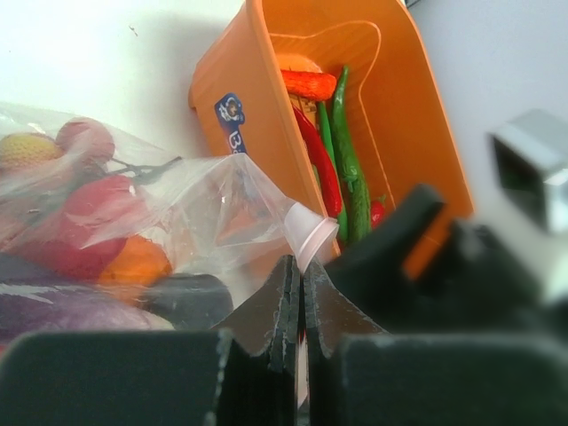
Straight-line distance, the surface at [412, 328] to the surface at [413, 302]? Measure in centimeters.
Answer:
Roughly 1.4 centimetres.
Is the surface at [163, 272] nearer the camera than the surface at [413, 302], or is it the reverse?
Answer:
The surface at [413, 302] is closest.
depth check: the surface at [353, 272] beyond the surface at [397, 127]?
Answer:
no
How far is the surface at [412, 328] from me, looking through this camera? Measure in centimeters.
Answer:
The surface at [412, 328] sits about 18.8 centimetres away.
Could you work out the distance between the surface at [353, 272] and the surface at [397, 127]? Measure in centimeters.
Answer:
Looks like 36.2 centimetres.
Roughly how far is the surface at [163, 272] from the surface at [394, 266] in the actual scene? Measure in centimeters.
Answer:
The distance is about 15.6 centimetres.
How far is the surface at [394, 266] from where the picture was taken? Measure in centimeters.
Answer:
Depth: 20.1 centimetres.
